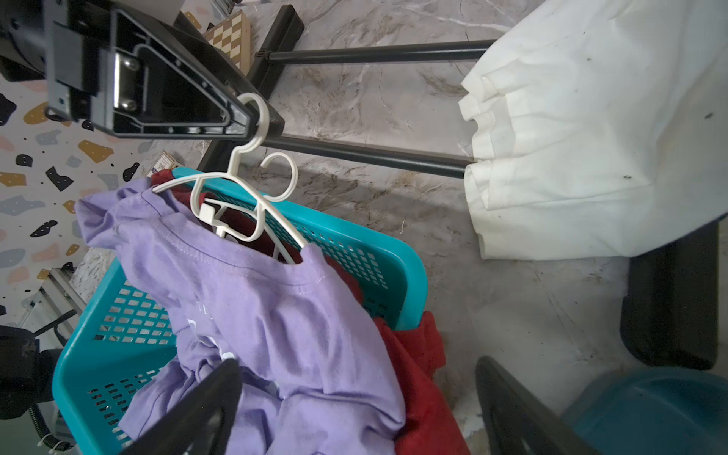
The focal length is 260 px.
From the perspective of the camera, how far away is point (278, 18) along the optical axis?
0.477 metres

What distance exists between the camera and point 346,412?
0.136m

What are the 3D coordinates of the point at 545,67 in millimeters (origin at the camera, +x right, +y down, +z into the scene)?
(193, -152, 263)

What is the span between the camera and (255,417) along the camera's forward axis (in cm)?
19.8

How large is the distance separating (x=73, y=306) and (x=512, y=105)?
787mm

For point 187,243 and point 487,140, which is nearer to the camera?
point 187,243

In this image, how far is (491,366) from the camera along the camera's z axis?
86mm

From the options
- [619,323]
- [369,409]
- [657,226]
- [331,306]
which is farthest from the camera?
[619,323]

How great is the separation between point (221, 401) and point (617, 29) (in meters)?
0.374

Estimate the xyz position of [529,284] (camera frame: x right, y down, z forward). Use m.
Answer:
(0.161, 0.052, 0.240)

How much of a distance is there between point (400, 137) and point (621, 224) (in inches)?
9.33

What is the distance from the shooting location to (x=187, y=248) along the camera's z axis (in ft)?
0.648

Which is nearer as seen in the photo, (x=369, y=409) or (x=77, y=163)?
(x=369, y=409)

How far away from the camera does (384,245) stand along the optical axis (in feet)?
0.633

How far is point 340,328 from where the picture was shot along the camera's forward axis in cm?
15.2

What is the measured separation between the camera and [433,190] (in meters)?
0.305

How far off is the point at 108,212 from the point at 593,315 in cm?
43.7
